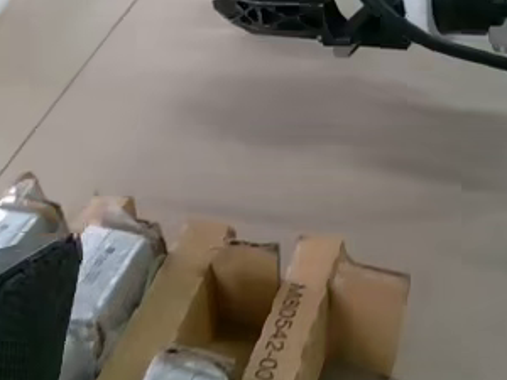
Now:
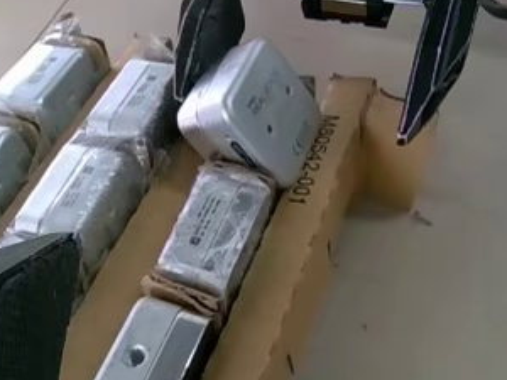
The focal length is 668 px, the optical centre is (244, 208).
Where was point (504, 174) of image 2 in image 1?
[479, 329]
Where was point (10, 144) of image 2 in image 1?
out of view
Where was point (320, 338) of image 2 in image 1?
out of view
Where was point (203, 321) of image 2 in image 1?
out of view
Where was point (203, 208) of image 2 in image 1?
out of view
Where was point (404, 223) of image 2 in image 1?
out of view
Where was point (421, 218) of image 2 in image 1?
out of view
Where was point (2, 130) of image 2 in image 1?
out of view
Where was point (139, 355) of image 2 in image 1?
out of view
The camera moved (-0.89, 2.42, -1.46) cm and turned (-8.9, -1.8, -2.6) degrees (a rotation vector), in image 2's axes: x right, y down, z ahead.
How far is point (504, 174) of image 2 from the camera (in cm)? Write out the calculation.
Match in image 1: (479, 329)
Lens distortion: small
Without the rotation = (479, 329) rotated by (8.9, 1.8, 2.6) degrees = (495, 236)
Disparity in y = 236 − 174 = 62 px
Pixels from centre = 236 − 208 = 28 px
Depth = (focal length × move down − pixels from centre × move ahead) ÷ disparity = (668 × 2.42 − 28 × (-1.46)) ÷ 62 = (1616.56 − (-40.88)) ÷ 62 = 1657.44 ÷ 62 = 26.7 cm
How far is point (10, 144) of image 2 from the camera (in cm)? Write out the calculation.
Match in image 1: out of view, so can't triangulate
Estimated depth ≈ 23.0 cm
